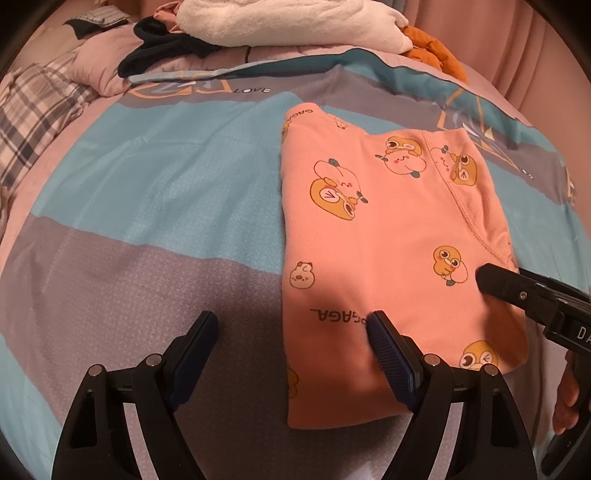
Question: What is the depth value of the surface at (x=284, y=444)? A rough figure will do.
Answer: It's 3 in away.

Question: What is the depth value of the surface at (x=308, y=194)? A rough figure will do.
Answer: It's 5 in away.

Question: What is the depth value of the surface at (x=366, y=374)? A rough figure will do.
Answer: It's 4 in away.

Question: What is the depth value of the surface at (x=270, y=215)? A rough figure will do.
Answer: It's 6 in away.

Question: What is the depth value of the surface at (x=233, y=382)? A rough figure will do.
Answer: It's 4 in away.

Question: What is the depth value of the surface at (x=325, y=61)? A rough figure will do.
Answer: It's 12 in away.

